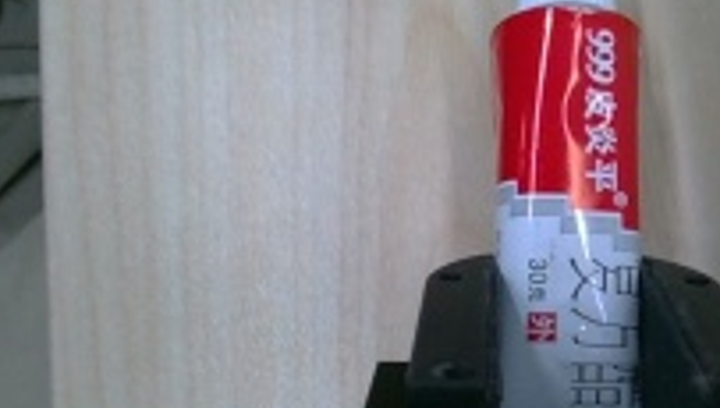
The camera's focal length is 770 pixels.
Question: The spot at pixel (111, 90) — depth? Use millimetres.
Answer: approximately 142 mm

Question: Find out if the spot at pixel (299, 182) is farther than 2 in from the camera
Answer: yes

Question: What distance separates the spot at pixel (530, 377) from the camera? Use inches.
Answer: approximately 3 in

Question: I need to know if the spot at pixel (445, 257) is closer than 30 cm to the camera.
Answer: yes

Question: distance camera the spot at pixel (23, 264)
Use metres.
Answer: approximately 0.23 m

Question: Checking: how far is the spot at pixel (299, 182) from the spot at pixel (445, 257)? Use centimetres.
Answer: approximately 3 cm

